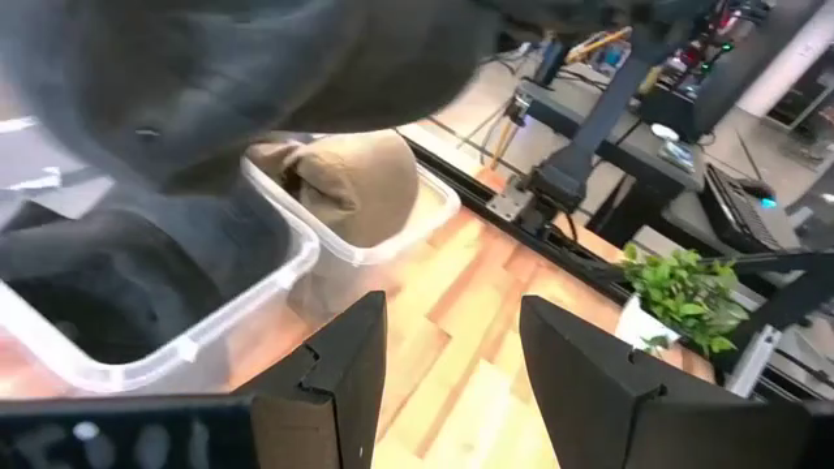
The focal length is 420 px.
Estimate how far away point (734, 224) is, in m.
0.962
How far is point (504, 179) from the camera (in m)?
0.922
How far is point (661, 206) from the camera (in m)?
1.009
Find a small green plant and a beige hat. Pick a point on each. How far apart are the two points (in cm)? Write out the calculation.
Small green plant: at (682, 285), depth: about 57.8 cm
Beige hat: at (348, 173), depth: about 44.8 cm
Gap across the image: about 45.7 cm
Depth gap = 57.8 - 44.8 = 13.0 cm
Total distance = sqrt(gap across the image^2 + depth gap^2) = sqrt(45.7^2 + 13.0^2) = 47.5 cm
